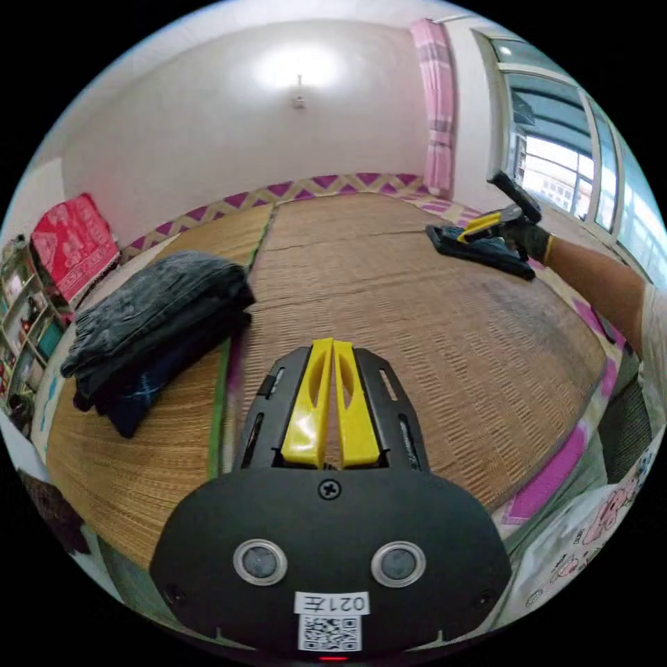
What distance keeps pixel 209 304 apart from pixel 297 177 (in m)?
1.852

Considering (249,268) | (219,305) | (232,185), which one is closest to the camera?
(219,305)

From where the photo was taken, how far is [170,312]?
0.254 meters

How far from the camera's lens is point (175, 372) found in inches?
11.48

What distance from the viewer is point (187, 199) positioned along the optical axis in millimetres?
1303

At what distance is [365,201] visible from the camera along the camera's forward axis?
127.6cm

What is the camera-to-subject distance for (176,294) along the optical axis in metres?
0.271

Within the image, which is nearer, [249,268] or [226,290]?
[226,290]

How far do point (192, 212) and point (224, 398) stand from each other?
222.0 cm

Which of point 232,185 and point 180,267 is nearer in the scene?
point 180,267

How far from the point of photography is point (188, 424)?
0.249 m

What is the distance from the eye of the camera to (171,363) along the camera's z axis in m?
0.280

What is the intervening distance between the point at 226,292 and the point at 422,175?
2.309 meters

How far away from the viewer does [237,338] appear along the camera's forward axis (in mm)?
387

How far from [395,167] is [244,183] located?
58.54 inches

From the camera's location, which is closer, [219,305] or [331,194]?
[219,305]

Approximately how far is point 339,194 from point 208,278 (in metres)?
1.836

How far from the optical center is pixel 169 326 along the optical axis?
0.857 feet

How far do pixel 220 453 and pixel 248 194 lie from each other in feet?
6.906

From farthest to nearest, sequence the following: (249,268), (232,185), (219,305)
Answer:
(232,185)
(249,268)
(219,305)

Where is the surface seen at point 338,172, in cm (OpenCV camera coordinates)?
(0.6, -159.2, 146.3)

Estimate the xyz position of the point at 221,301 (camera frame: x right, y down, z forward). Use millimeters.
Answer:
(-215, -69, 320)

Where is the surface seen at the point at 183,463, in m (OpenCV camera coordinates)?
(-0.238, 0.190, 0.205)
